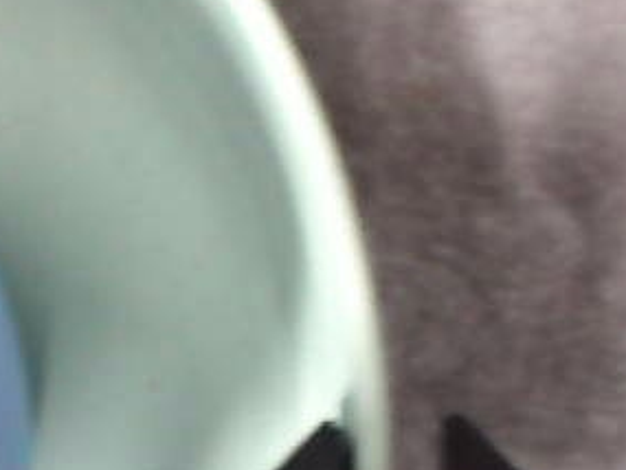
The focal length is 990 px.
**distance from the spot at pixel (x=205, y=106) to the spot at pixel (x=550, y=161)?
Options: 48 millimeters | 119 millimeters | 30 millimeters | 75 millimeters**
48 millimeters

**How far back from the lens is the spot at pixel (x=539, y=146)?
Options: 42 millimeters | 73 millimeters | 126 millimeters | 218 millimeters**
126 millimeters

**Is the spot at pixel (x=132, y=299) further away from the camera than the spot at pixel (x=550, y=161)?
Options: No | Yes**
Yes

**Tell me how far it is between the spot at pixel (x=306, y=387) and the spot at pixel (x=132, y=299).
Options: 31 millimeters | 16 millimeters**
31 millimeters

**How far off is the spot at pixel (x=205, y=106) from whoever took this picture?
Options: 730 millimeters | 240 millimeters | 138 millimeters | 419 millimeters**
138 millimeters

